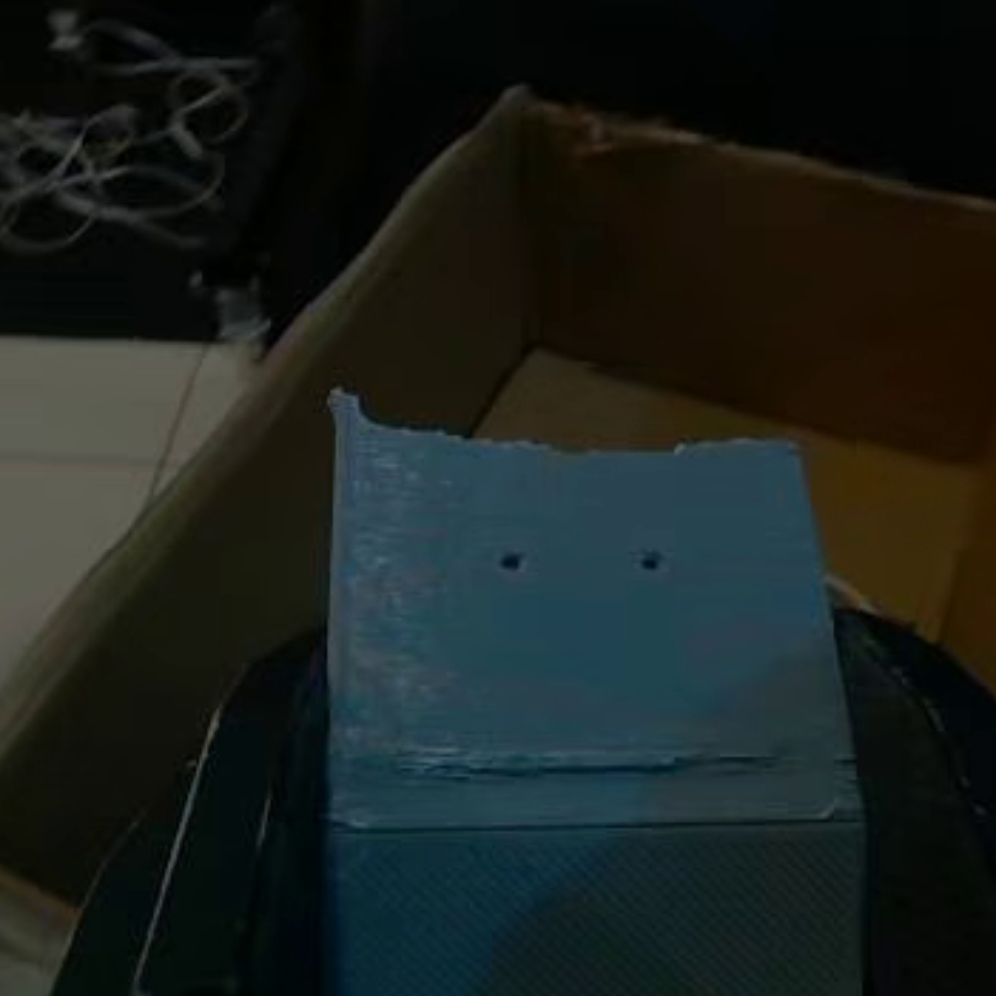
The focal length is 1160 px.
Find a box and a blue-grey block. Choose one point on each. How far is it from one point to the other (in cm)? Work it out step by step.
Box: at (584, 283), depth ≈ 69.0 cm
Blue-grey block: at (596, 846), depth ≈ 8.3 cm
Difference across the image ≈ 15.8 cm
Depth difference = 69.0 − 8.3 = 60.7 cm
Straight-line distance = √(difference across the image² + depth difference²) = √(15.8² + 60.7²) = 62.7 cm
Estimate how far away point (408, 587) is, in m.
0.095
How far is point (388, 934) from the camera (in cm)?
8.2
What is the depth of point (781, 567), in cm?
10.1
